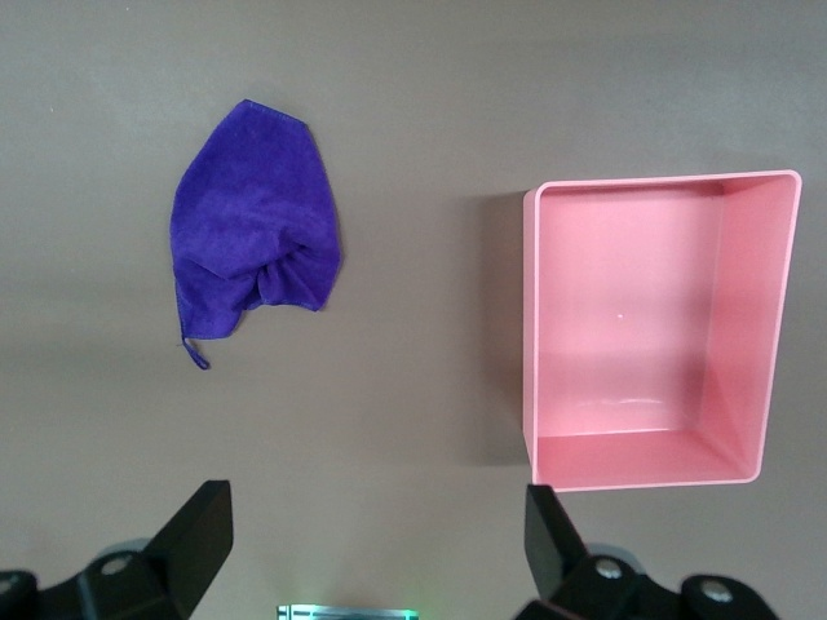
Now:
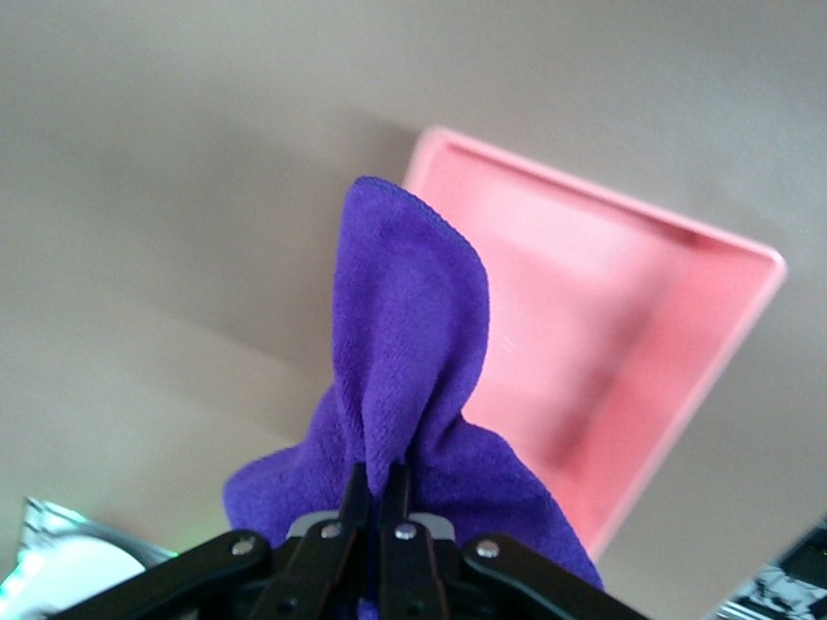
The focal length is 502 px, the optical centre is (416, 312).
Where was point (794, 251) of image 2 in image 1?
[796, 167]
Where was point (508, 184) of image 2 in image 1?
[575, 203]
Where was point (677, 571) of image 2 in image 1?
out of view
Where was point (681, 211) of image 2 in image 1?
[703, 173]
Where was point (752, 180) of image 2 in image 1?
[742, 133]
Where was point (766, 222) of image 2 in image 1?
[766, 157]
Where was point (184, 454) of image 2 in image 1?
[394, 513]
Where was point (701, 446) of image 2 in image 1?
[798, 339]
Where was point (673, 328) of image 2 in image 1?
[738, 254]
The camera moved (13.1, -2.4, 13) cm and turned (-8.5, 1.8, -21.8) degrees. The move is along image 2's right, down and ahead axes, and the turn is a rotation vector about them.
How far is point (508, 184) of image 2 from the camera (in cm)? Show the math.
Match in image 1: (575, 203)
Lens distortion: small
Corrected for the turn = (575, 203) rotated by (8.5, -1.8, 21.8) degrees = (607, 192)
Disparity in x = 607 - 508 = 99 px
Pixels from centre = 607 - 416 = 191 px
Depth = (focal length * move right - pixels from centre * move ahead) / disparity = (502 * 13.1 - 191 * 13) / 99 = (6576.2 - 2483) / 99 = 4093.2 / 99 = 41.3 cm
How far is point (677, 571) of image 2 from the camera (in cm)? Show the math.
Match in image 1: out of view, so can't triangulate
Depth by eye: about 55.2 cm
